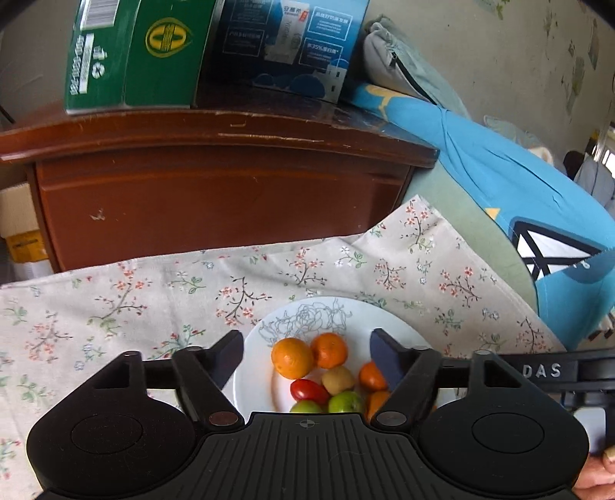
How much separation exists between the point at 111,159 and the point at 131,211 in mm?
56

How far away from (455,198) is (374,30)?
27.8 centimetres

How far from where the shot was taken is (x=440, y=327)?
315 millimetres

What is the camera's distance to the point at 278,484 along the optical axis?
4.1 cm

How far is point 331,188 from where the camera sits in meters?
0.319

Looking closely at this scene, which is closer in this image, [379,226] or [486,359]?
[486,359]

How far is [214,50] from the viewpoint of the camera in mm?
360

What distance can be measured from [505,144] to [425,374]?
0.318m

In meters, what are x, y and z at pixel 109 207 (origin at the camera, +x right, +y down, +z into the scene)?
(-0.182, -0.053, 0.213)

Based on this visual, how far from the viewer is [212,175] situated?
245mm

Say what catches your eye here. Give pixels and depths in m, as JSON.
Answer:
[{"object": "red tomato", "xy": [309, 389], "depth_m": 0.201}, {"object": "dark wooden cabinet", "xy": [215, 185], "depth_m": 0.254}, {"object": "orange", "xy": [292, 358], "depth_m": 0.207}, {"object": "blue carton", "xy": [285, 42], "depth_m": 0.359}, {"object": "white plate", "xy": [346, 319], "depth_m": 0.284}, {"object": "green carton", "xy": [131, 54], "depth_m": 0.134}]

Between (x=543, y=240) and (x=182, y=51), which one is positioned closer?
(x=182, y=51)

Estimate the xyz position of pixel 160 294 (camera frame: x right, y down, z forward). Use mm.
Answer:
(-142, 28, 248)

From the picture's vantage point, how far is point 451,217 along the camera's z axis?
336mm

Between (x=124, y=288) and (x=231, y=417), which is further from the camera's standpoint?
(x=124, y=288)

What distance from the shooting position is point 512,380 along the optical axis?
0.233 feet

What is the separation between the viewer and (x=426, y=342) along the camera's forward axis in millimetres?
293

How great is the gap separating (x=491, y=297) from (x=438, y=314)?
0.232 feet
